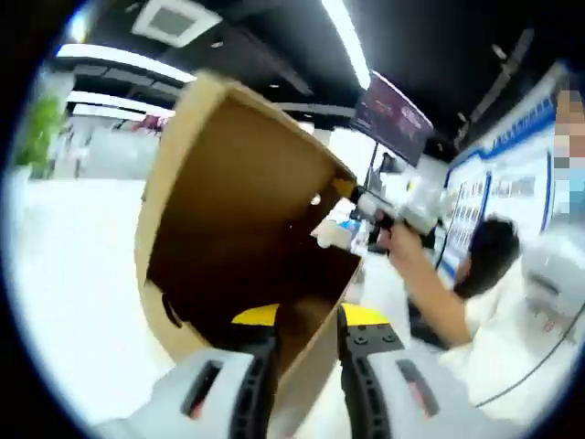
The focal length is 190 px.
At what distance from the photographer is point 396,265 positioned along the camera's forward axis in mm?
298

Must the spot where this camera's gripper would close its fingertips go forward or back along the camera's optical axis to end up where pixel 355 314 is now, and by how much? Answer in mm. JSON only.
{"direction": "back", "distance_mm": 27}

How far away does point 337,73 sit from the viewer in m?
2.448

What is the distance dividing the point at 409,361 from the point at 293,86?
4.248 metres

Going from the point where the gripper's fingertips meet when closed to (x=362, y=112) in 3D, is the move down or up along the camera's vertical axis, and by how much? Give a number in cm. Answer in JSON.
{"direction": "up", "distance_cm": 58.2}

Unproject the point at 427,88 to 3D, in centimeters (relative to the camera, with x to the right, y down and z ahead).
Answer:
(180.7, -198.8, 190.9)

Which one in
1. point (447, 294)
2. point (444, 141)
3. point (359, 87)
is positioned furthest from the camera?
point (444, 141)

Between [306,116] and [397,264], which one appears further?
[306,116]

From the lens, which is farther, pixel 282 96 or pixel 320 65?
pixel 282 96

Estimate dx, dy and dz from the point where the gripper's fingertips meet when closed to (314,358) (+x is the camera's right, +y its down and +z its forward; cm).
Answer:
(1.3, 11.4, 6.5)

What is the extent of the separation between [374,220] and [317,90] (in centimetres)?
394.8

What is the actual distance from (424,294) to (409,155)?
1058mm

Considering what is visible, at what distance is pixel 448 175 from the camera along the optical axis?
3.724m

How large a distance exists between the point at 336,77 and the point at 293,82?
0.910 m

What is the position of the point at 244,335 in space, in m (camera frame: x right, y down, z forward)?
(-0.028, 0.051, 0.073)

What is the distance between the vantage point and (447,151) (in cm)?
358.1

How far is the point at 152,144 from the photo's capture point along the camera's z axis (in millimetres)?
753

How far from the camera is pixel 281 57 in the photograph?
2.179 meters

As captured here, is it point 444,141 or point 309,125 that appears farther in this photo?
point 309,125

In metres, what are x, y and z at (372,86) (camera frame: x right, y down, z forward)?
(0.331, -0.674, 0.743)

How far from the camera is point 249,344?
0.066 metres

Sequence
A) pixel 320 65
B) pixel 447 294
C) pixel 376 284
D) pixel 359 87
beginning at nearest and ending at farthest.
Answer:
pixel 447 294 → pixel 376 284 → pixel 320 65 → pixel 359 87

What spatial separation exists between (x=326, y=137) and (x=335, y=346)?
5400 mm

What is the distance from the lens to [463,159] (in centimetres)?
281.8

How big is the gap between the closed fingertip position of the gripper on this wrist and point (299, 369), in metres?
0.120

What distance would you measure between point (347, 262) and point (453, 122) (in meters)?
3.933

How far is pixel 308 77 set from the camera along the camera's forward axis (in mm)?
2751
